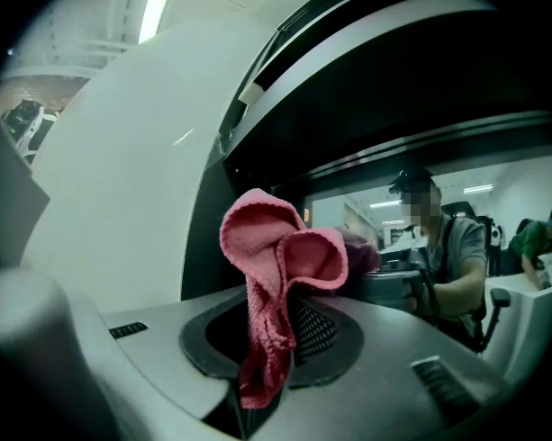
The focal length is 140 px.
The pink cloth at pixel (278, 247) and point (305, 255): distance? Roughly is fine.

2 centimetres

does the pink cloth at pixel (278, 247) sit further than 20 centimetres away from the lens
A: Yes B: No

B

Are the camera and point (266, 201) separated by more than 4 centimetres?
A: Yes B: No

A

how far away is point (280, 124) from the camera in this shot
A: 10 centimetres B: 6 centimetres

A

